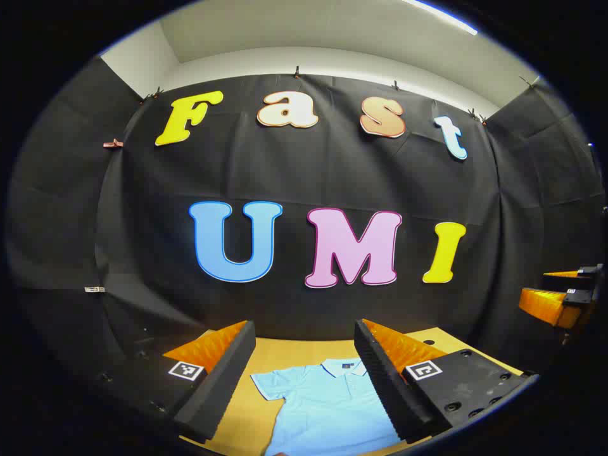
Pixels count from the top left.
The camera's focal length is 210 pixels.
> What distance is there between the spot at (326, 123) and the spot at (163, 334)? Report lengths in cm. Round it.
123 centimetres.
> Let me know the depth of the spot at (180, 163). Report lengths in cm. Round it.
65 centimetres.
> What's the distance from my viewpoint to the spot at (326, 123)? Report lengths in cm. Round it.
69 centimetres.
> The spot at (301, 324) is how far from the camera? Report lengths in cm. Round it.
72 centimetres.
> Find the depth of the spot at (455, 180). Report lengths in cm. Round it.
69 centimetres.
